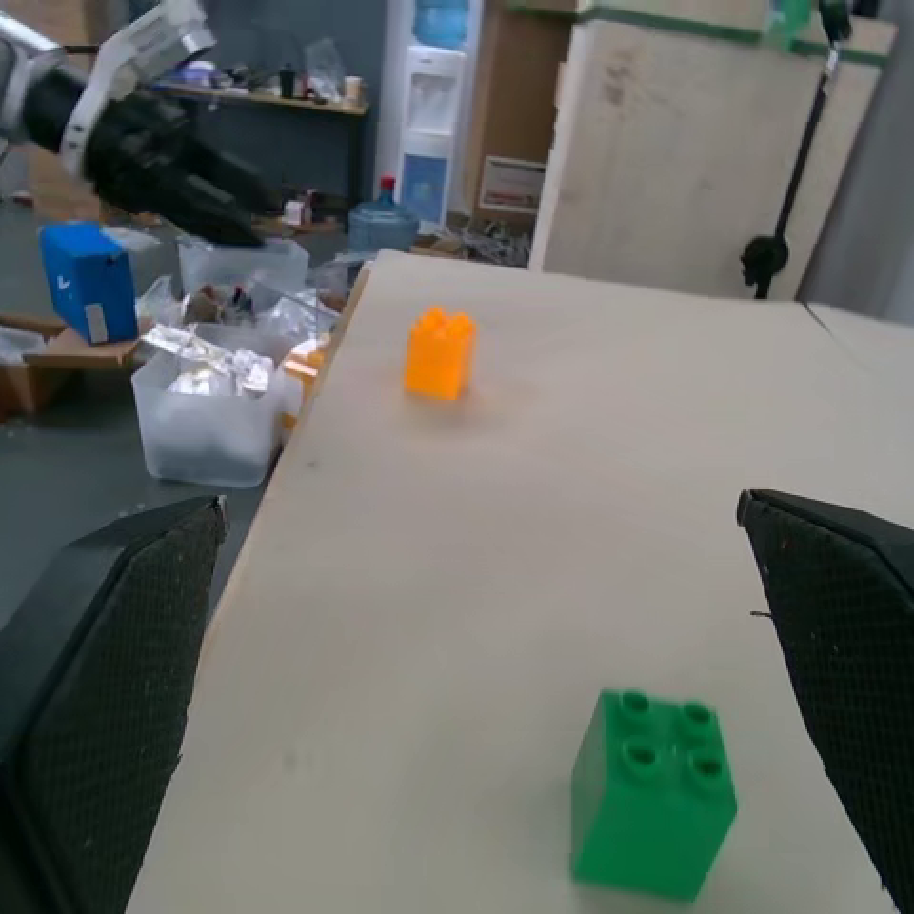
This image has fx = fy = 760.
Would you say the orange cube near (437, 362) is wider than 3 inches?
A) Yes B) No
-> B
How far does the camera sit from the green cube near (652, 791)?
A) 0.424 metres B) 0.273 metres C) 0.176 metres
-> C
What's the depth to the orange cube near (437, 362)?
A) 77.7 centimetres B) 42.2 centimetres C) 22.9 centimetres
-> B
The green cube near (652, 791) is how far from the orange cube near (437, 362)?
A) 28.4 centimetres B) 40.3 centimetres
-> A
